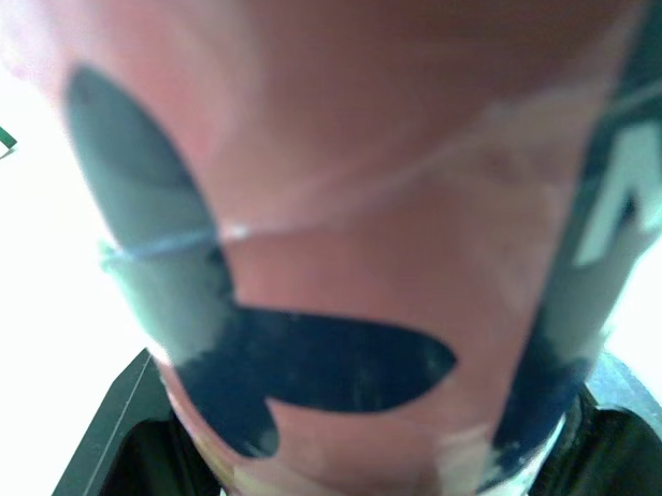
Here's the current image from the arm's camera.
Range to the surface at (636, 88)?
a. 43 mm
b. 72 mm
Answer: a
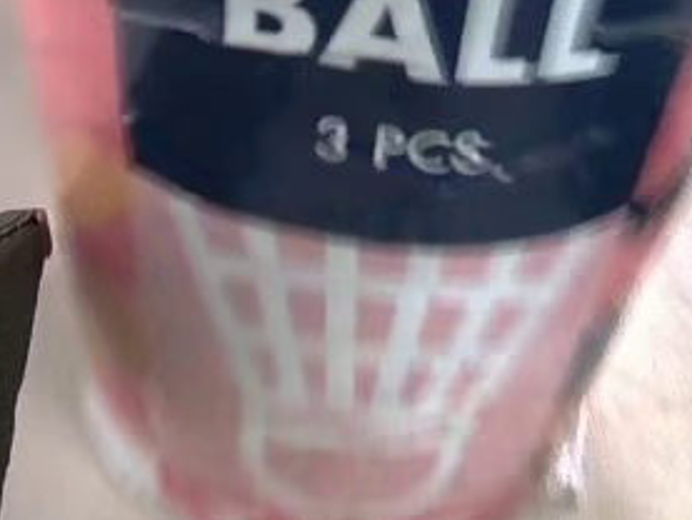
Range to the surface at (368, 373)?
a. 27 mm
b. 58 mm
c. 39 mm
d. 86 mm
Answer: d
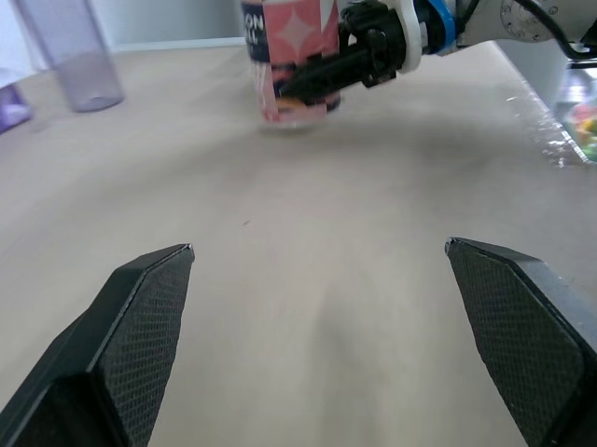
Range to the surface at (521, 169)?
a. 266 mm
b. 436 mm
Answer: a
